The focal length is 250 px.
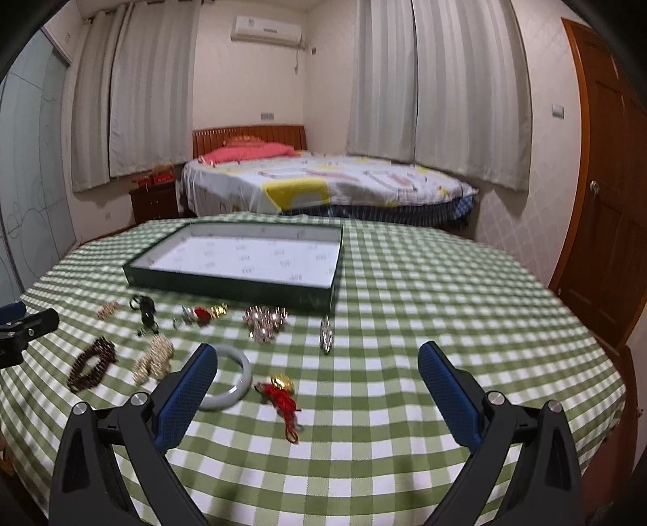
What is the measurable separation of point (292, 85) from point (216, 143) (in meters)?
1.224

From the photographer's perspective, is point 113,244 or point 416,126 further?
point 416,126

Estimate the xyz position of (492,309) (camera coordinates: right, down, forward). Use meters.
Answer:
(0.249, 0.045, 0.282)

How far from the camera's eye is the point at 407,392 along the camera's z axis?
18.5cm

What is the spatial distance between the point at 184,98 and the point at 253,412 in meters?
2.731

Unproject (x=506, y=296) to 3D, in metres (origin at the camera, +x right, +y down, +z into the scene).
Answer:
(0.304, 0.030, 0.309)

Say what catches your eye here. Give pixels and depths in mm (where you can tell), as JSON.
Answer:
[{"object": "bangle", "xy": [233, 380]}, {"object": "wooden door", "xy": [607, 202]}, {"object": "small silver pendant", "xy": [326, 334], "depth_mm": 242}, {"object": "tray", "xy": [227, 285], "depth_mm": 284}, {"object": "silver brooch", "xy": [265, 320], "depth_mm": 253}, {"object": "bed", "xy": [324, 182], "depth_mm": 751}]

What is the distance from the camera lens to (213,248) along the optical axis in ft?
1.435

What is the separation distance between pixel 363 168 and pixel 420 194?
1.113 feet

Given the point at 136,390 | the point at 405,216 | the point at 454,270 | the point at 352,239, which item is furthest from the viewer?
the point at 405,216

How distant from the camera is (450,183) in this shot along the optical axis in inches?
50.05

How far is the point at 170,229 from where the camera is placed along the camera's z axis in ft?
1.782

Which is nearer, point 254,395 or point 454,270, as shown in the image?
point 254,395

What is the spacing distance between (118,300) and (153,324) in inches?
4.40

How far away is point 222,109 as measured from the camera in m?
2.113

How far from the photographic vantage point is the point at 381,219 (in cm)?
95.4

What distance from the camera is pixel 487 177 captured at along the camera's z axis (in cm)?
122.1

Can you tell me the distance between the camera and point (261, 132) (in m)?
2.445
